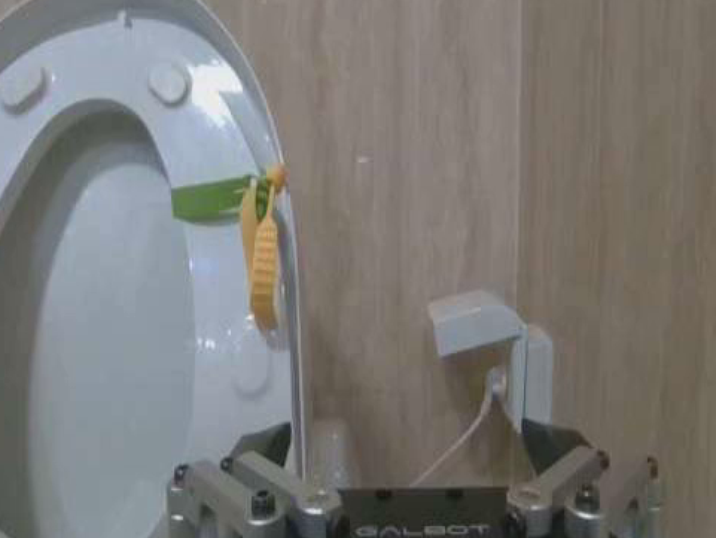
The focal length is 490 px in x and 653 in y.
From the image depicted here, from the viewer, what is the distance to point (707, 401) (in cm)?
31.3

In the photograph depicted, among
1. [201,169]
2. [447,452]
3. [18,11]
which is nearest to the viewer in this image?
[201,169]

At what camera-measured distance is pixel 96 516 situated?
17.58 inches

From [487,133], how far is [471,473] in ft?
1.163

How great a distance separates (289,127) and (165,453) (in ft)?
1.156

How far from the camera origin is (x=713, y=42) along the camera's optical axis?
0.307m

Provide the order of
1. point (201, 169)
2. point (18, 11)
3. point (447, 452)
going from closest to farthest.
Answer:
point (201, 169)
point (18, 11)
point (447, 452)

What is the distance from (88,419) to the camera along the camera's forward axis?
1.475 feet

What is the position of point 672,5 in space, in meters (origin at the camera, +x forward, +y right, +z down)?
(0.347, 0.235, -0.148)

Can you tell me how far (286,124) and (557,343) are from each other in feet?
1.323

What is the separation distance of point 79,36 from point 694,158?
50.0cm

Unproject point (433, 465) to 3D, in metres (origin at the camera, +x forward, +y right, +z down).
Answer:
(0.651, 0.106, 0.203)

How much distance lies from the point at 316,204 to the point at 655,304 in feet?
1.383

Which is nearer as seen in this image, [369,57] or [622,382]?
[622,382]

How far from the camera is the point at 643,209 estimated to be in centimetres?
38.2

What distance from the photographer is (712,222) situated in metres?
0.308

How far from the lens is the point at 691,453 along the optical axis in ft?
1.075

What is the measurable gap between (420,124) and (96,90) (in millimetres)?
395

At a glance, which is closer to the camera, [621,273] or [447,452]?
[621,273]

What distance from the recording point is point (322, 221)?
660mm

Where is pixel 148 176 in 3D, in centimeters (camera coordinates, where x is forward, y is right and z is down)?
(45.5, -19.0, -6.3)

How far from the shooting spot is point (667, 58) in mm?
353
